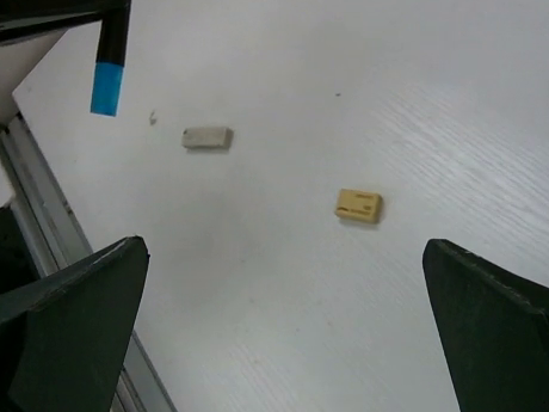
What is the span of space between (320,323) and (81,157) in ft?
1.19

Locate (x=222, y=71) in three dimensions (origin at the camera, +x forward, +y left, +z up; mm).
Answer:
(499, 56, 145)

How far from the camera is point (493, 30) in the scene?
1.217 feet

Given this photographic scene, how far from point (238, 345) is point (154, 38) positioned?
39.1cm

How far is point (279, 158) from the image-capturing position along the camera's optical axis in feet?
1.40

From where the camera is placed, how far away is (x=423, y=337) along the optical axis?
12.66 inches

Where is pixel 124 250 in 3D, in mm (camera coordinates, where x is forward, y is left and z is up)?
(134, 42, -12)

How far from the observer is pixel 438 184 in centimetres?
35.1

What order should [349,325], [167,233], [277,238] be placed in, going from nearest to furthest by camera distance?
[349,325] → [277,238] → [167,233]

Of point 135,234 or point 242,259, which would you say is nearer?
point 242,259

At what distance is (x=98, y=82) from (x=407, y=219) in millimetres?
235

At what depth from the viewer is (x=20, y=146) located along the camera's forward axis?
0.64 m

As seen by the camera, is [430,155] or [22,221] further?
[22,221]

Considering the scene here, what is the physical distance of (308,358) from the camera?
35.4 centimetres

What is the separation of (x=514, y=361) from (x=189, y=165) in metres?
0.41

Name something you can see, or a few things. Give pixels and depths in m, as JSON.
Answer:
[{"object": "highlighter", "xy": [111, 31], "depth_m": 0.284}, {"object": "beige eraser", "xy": [359, 206], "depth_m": 0.362}]

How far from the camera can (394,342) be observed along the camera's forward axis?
0.33m

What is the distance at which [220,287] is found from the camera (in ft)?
1.35
